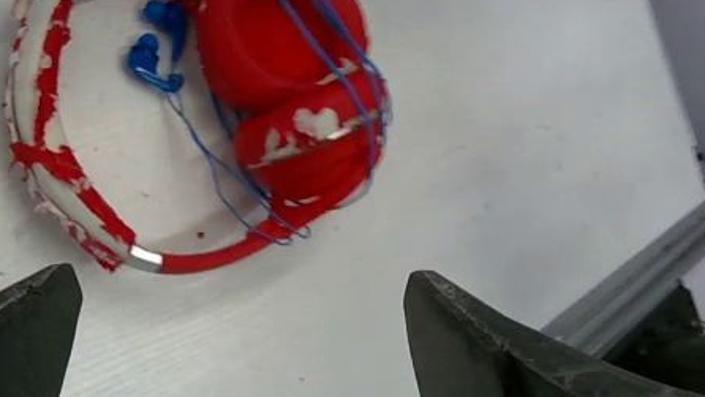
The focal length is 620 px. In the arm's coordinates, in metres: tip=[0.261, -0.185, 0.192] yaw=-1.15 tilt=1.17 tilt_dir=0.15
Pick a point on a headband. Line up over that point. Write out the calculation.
Headband: pixel (45, 128)
Going straight down, the gripper lands at: (58, 311)
Error right in the image ≈ -0.021 m
Error up in the image ≈ 0.076 m
Image right, in the arm's axes = (cos(yaw), sin(yaw)) = (cos(-1.15), sin(-1.15)) = (0.408, -0.913)
Image up, in the arm's axes = (-sin(yaw), cos(yaw)) = (0.913, 0.408)
Move = error right × image right + error up × image up = -0.021 × (0.408, -0.913) + 0.076 × (0.913, 0.408) = (0.061, 0.050) m
New position = tip + move = (0.261, -0.185) + (0.061, 0.050) = (0.322, -0.135) m
Length of the move = √(0.061² + 0.050²) = 0.079 m
Lined up before the move (within 0.02 m)? 0.079 ≥ 0.02, so no
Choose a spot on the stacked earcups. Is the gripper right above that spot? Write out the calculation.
Stacked earcups: pixel (274, 40)
Going straight down, the gripper lands at: (58, 311)
Error right in the image ≈ 0.081 m
Error up in the image ≈ 0.136 m
Image right, in the arm's axes = (cos(yaw), sin(yaw)) = (cos(-1.15), sin(-1.15)) = (0.408, -0.913)
Image up, in the arm's axes = (-sin(yaw), cos(yaw)) = (0.913, 0.408)
Move = error right × image right + error up × image up = 0.081 × (0.408, -0.913) + 0.136 × (0.913, 0.408) = (0.157, -0.018) m
New position = tip + move = (0.261, -0.185) + (0.157, -0.018) = (0.418, -0.203) m
Length of the move = √(0.157² + (-0.018)²) = 0.158 m
Lined up (within 0.02 m)? 0.158 ≥ 0.02, so no
